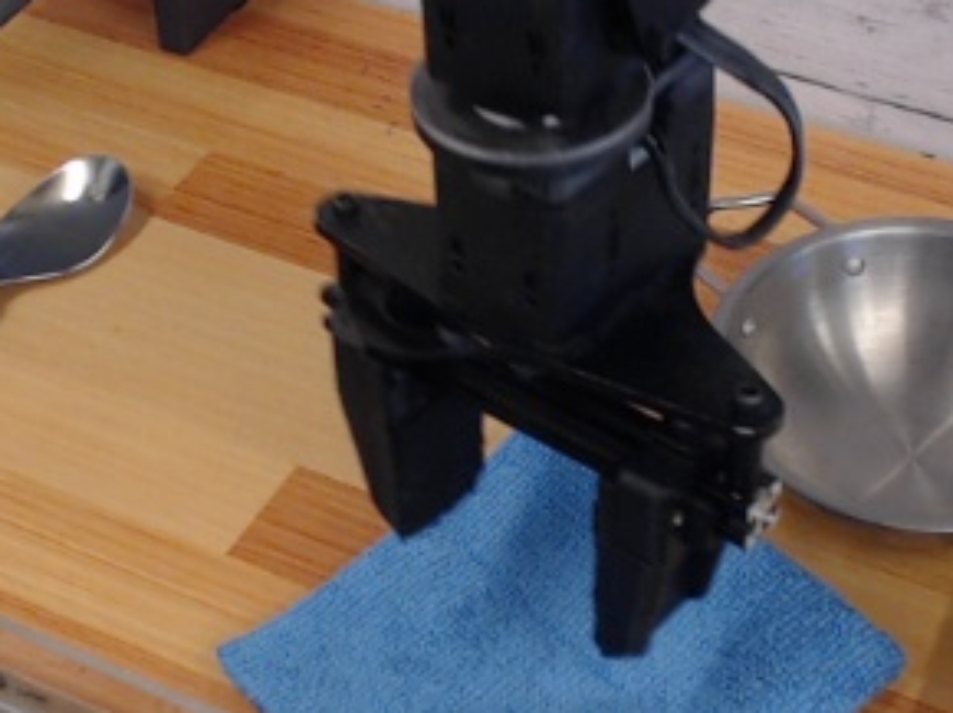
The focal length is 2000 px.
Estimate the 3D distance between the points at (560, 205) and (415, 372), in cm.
7.1
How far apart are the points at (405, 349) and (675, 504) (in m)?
0.066
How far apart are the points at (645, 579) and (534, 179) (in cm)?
7.7
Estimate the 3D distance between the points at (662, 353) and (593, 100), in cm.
4.9
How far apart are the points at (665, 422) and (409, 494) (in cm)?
7.3
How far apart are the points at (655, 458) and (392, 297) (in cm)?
6.4
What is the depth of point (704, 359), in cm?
34.4
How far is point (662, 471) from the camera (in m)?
0.343
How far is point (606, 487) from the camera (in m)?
0.348
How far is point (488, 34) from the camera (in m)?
0.312
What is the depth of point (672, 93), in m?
0.338
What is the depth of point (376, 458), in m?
0.393
